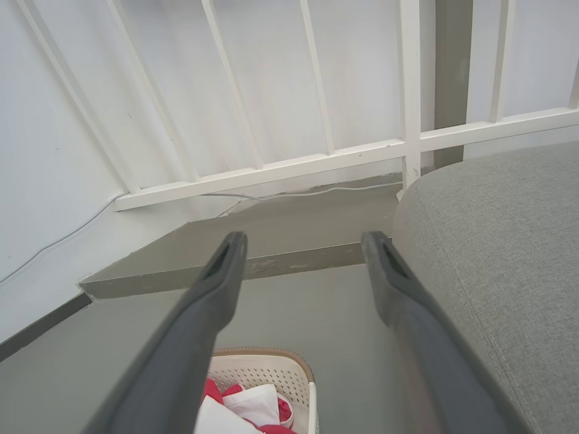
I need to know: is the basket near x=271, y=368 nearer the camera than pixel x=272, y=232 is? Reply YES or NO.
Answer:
YES
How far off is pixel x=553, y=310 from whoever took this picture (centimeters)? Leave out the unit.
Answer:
22
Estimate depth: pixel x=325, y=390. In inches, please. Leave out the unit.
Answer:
21
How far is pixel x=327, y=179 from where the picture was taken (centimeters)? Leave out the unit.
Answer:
102
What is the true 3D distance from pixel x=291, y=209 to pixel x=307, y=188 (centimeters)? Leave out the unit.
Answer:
13
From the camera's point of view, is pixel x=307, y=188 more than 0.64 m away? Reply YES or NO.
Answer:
YES
